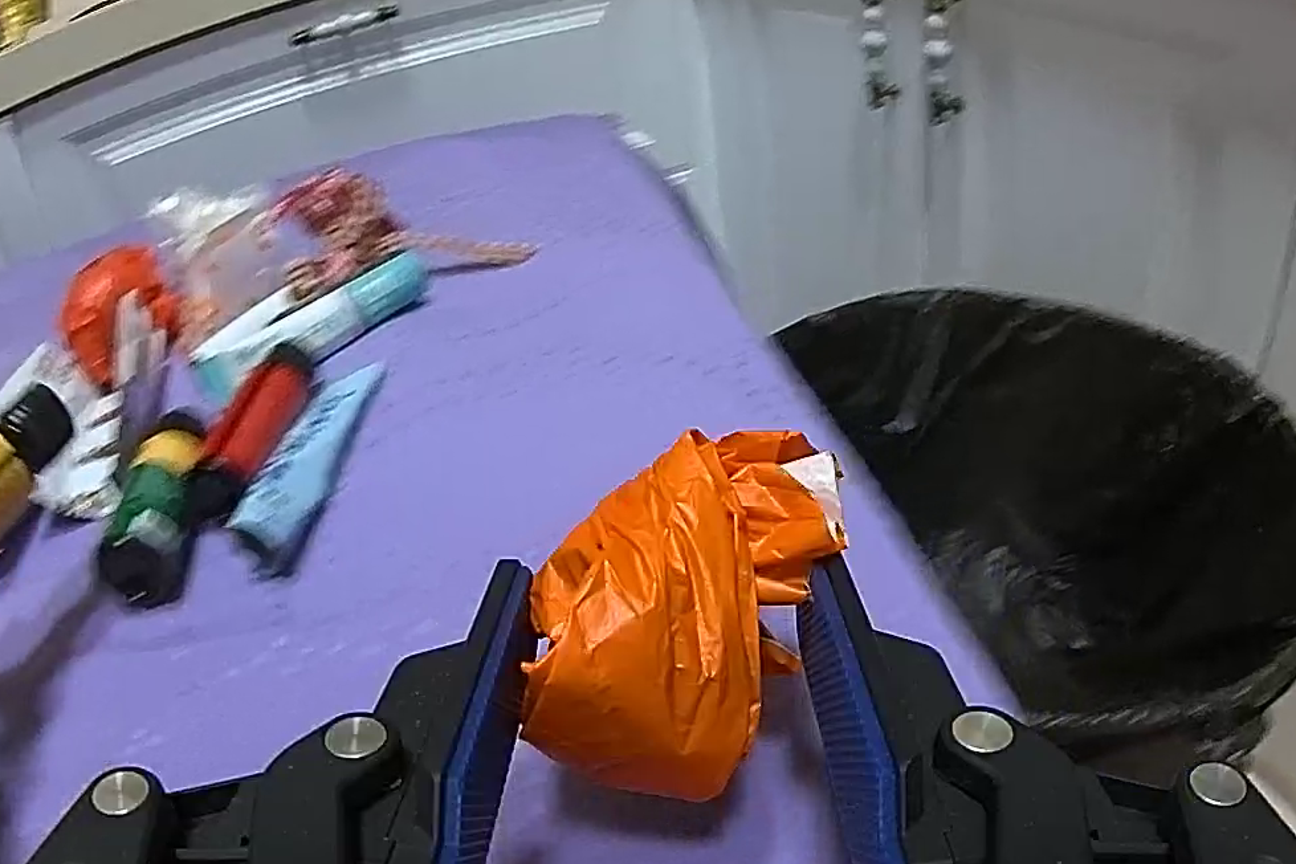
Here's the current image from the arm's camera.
gripper aperture needed for the crumpled orange plastic bag? Answer: 0.031 m
which is deeper the black-lined trash bin or the green bottle at (151, 510) Answer: The black-lined trash bin
From where this photo was taken, how far away is the red bottle at (257, 424)? Answer: 0.215 m
